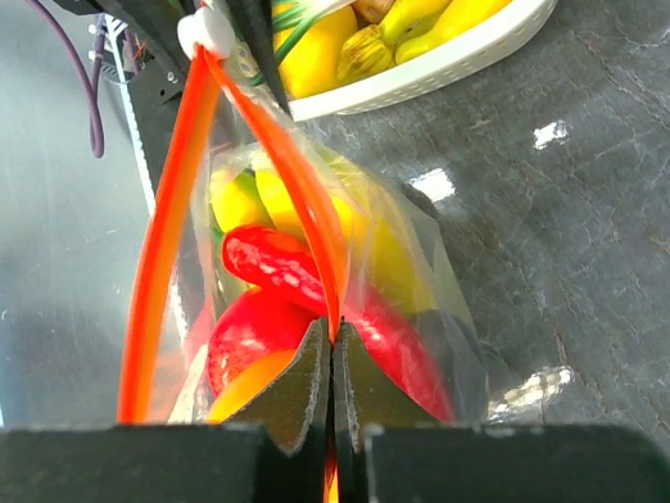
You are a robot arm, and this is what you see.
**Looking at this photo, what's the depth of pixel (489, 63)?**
12.5 inches.

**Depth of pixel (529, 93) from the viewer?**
12.7 inches.

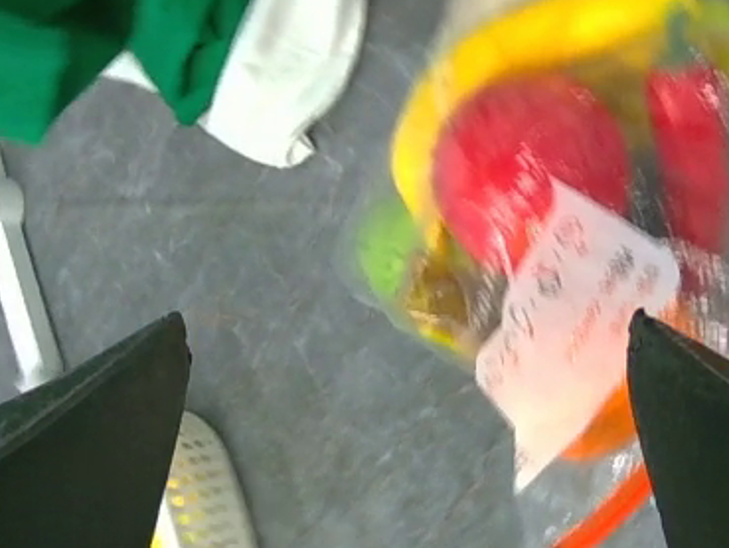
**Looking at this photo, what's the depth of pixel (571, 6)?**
11.2 inches.

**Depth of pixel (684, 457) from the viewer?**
4.6 inches.

